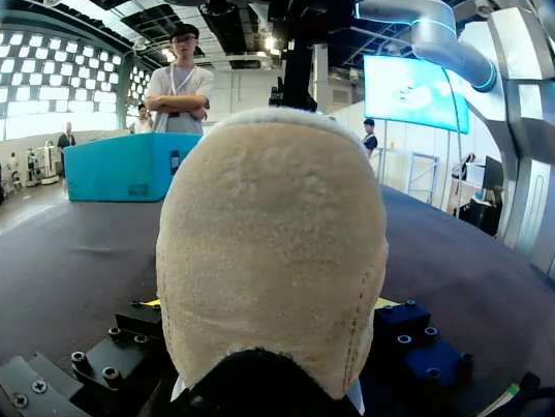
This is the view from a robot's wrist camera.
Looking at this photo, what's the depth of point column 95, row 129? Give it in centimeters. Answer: 425.0 centimeters or so.
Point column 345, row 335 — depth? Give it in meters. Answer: The depth is 0.048 meters.
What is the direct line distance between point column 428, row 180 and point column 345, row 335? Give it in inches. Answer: About 144.3 inches apart.
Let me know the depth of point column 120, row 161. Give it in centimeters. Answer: 35.6 centimeters or so.
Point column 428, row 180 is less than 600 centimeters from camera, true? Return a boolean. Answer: true
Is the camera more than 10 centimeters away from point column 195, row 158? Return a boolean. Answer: false
